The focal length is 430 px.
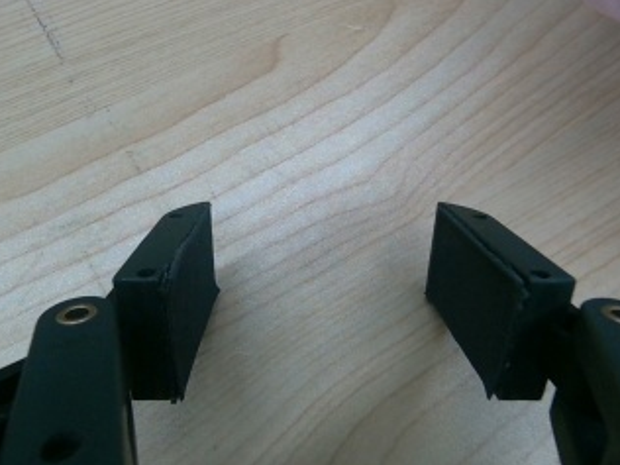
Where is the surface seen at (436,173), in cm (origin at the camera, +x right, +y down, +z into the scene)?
(3.7, -1.7, 12.6)

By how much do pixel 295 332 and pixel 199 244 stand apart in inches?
1.31

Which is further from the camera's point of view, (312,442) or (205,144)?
(205,144)

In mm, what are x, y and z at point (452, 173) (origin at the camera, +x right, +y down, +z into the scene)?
(41, -17, 126)

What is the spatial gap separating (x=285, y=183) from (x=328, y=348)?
1.87 inches

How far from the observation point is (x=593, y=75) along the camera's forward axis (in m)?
0.148

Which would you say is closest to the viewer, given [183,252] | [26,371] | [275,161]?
[26,371]

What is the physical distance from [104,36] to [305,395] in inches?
5.49

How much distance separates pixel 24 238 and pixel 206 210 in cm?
5.8

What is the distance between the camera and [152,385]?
0.071m

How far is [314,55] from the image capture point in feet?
0.483

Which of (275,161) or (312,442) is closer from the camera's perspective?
(312,442)

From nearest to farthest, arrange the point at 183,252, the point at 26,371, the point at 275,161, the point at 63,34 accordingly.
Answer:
the point at 26,371, the point at 183,252, the point at 275,161, the point at 63,34

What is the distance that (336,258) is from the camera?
4.38 inches

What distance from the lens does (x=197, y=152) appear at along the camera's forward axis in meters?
0.125

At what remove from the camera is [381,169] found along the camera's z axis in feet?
0.411

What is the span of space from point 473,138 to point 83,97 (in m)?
0.124

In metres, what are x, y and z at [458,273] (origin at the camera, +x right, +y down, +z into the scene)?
(0.029, 0.008, 0.084)

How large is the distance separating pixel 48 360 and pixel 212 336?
4.7 cm

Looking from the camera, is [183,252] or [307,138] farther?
[307,138]

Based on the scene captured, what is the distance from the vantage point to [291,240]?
0.370ft

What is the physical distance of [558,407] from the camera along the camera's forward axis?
6.8 cm

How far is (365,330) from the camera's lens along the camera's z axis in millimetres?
103
